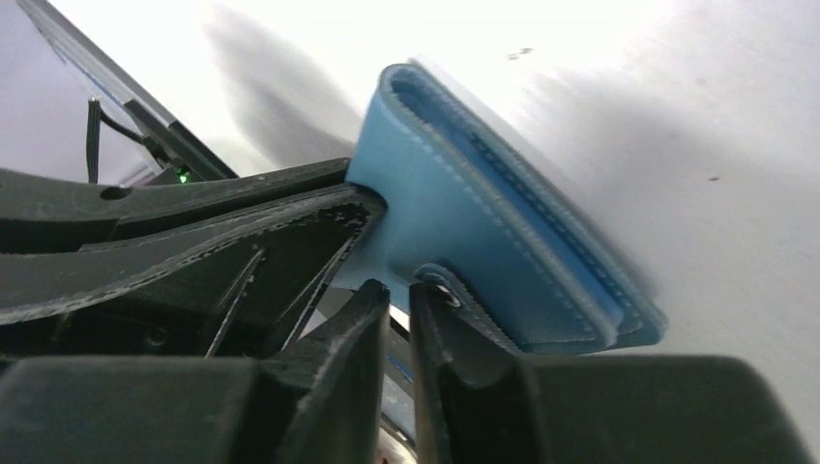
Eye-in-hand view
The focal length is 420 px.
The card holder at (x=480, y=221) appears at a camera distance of 10.0 centimetres.
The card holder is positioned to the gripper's right.
